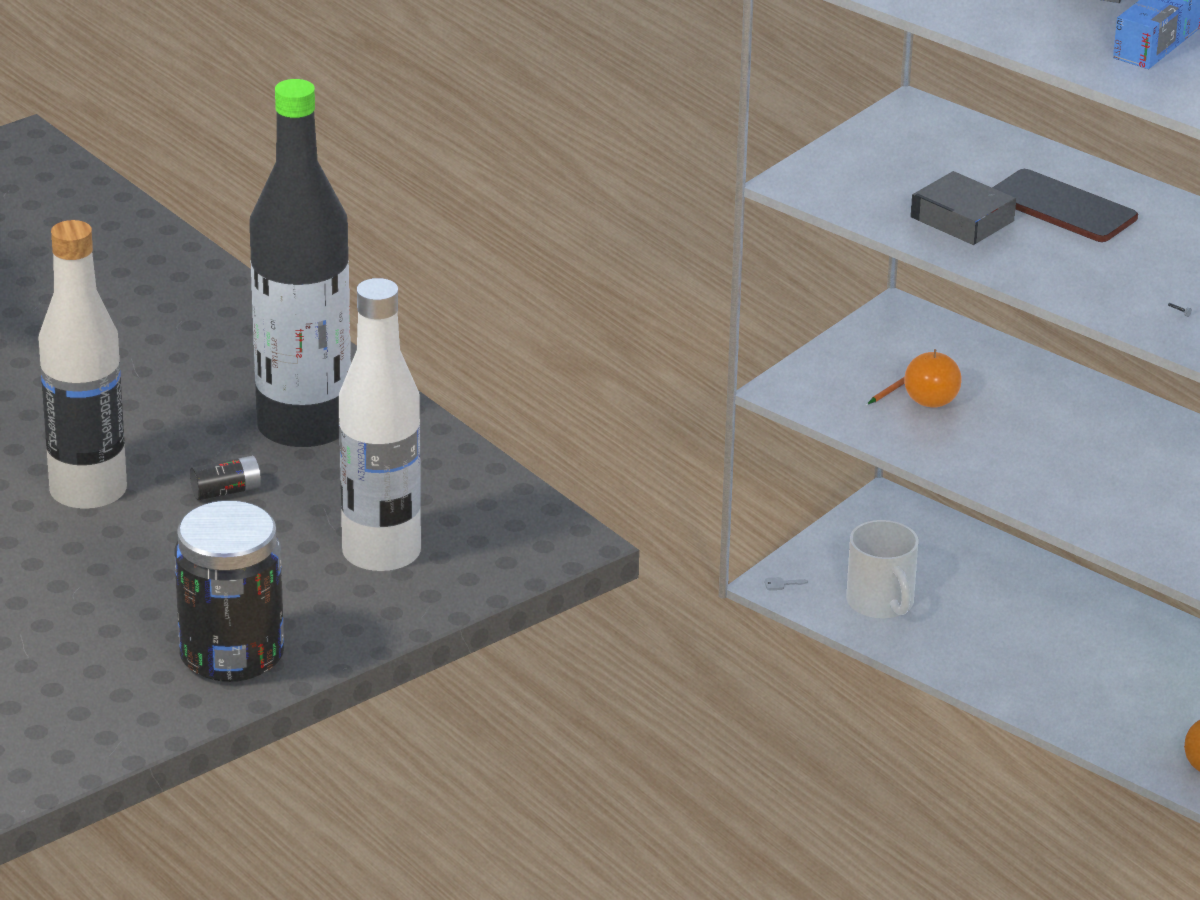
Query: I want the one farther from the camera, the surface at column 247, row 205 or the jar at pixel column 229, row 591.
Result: surface at column 247, row 205
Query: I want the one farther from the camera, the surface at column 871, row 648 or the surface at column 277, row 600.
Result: surface at column 871, row 648
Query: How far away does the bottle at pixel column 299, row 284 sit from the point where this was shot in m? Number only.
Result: 3.02
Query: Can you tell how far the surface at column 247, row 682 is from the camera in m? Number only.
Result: 2.84
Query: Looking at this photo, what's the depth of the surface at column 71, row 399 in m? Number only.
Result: 2.97
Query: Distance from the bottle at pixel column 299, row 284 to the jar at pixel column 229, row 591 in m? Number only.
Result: 0.32
